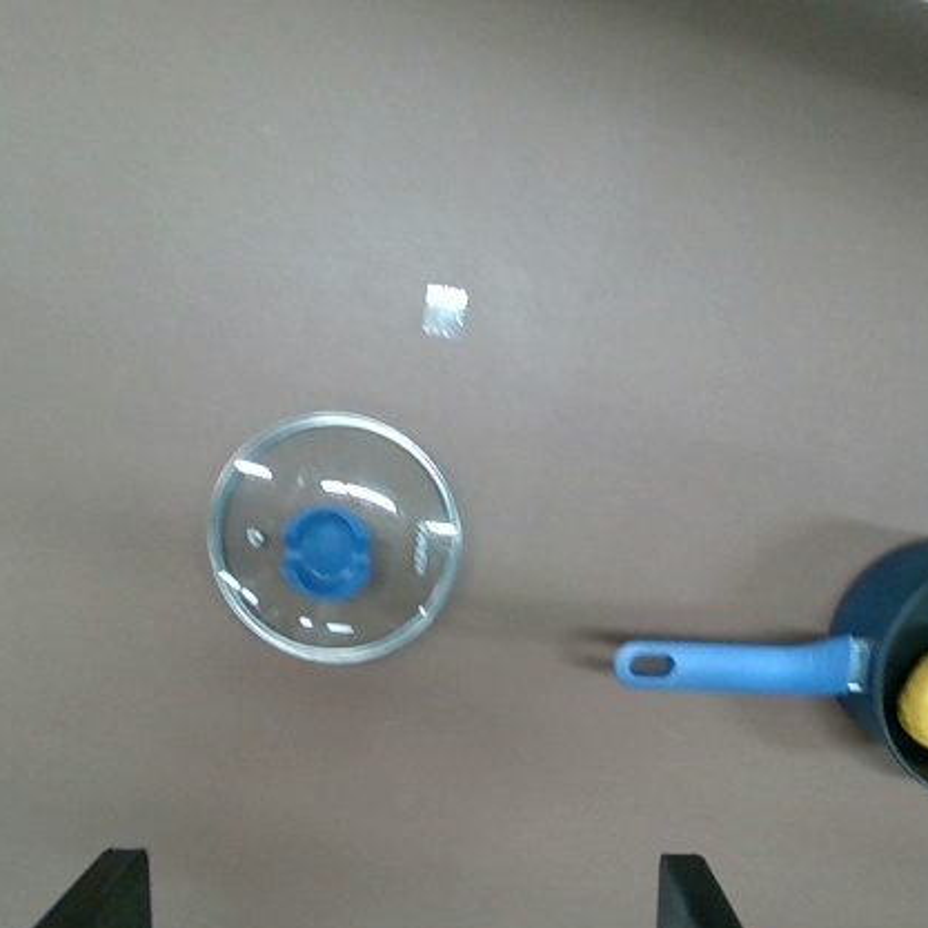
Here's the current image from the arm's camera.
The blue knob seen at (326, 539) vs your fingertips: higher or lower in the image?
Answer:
higher
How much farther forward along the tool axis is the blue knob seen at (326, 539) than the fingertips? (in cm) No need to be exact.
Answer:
approx. 38 cm
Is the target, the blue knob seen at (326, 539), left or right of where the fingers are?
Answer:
left
